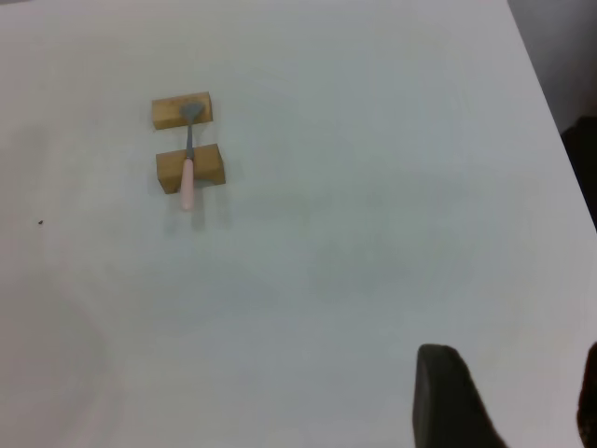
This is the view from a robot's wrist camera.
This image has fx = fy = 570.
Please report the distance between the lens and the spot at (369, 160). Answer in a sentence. The spot at (369, 160) is at a depth of 58.4 cm.
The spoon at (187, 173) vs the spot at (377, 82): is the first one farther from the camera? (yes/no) No.
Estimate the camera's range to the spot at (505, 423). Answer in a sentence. In camera coordinates, the spot at (505, 423) has a depth of 45.4 cm.
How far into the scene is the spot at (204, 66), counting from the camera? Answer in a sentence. The camera depth at the spot at (204, 66) is 65.9 cm.
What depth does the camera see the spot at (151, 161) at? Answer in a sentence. The depth of the spot at (151, 161) is 59.8 cm.
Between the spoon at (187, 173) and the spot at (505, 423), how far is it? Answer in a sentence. The segment joining the spot at (505, 423) and the spoon at (187, 173) has a length of 34.5 cm.
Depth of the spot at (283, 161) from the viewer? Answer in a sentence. In this image, the depth of the spot at (283, 161) is roughly 59.0 cm.
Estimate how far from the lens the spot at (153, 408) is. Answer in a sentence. Measured from the camera, the spot at (153, 408) is 47.4 cm away.
